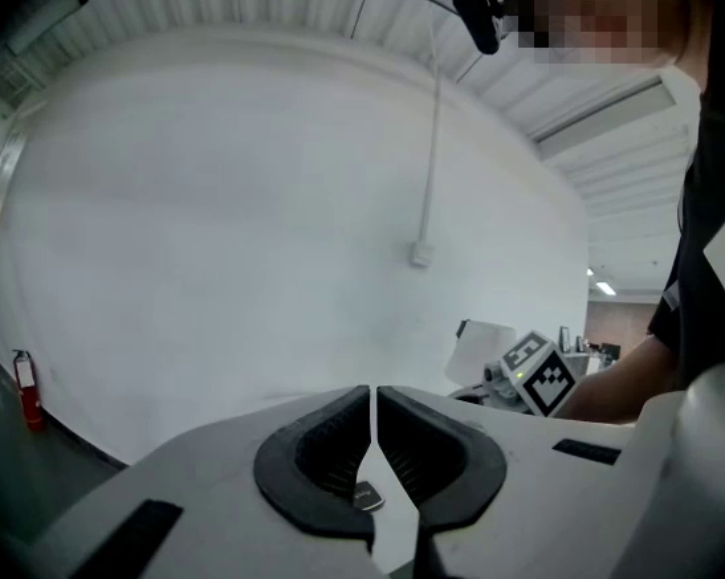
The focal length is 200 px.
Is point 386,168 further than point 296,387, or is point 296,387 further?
point 386,168

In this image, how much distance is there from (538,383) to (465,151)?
114.6 centimetres

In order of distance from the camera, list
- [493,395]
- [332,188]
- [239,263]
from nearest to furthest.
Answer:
[493,395] → [239,263] → [332,188]

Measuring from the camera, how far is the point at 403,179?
76.5 cm

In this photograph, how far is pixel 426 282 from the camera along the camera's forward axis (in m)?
0.790

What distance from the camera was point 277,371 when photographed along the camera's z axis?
0.649 metres

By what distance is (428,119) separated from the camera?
80.4 centimetres

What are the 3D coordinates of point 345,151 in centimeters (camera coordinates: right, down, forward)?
(-7.2, -54.7, 70.3)

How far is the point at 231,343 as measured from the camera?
24.07 inches

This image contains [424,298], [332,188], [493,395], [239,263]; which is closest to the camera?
[493,395]

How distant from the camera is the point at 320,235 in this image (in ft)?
2.250

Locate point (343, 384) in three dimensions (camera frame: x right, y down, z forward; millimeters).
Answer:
(-71, 356, 706)

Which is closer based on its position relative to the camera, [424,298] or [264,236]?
[264,236]

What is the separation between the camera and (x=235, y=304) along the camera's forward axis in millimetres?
616

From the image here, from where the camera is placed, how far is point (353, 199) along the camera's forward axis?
2.342ft

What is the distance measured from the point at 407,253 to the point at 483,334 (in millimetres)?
420

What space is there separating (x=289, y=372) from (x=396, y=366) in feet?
1.331

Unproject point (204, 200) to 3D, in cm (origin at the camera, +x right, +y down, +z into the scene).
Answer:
(-56.4, -31.5, 58.0)

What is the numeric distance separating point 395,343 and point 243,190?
803 mm

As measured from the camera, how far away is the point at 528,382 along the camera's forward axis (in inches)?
6.04

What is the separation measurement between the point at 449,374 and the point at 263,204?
80.9 cm

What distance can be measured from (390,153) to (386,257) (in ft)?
1.514
